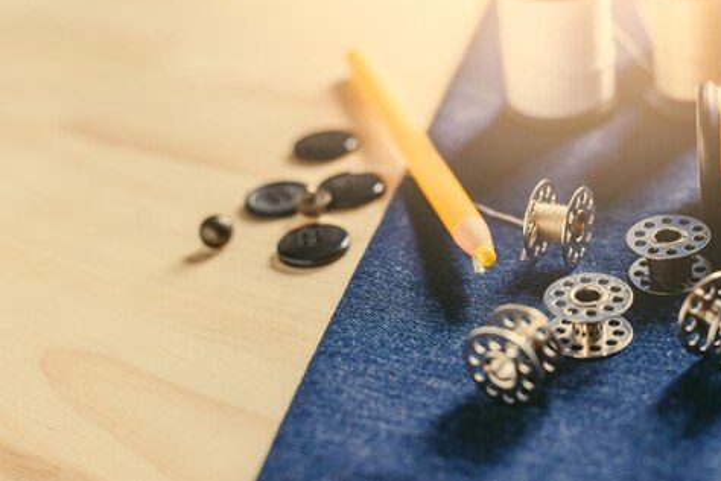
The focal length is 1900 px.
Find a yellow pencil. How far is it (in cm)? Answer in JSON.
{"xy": [428, 168], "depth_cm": 44.0}
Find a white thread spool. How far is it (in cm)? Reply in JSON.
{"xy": [557, 34], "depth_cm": 46.2}
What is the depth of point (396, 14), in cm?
54.6
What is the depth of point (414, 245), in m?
0.424
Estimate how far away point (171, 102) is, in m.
0.496
